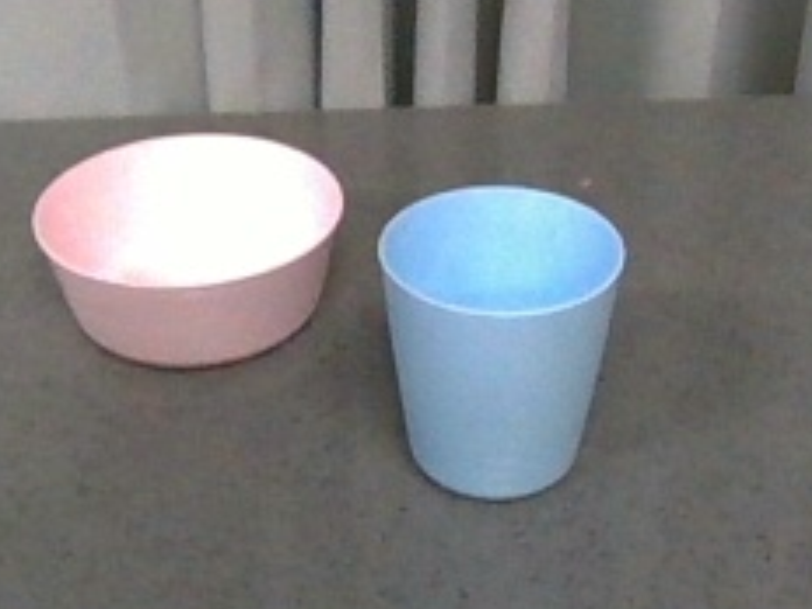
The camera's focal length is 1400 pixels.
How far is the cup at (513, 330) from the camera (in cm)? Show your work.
Real span ≈ 10.2 cm
Edges: (492, 188), (537, 492)
Span in pixels = √((537 - 492)² + (492 - 188)²) = 307 px
Depth = focal length · real span / span in pixels = 1400 · 10.2 / 307 = 46.5 cm
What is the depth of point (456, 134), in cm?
68.5
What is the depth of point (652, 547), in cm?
43.5
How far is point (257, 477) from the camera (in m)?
0.467
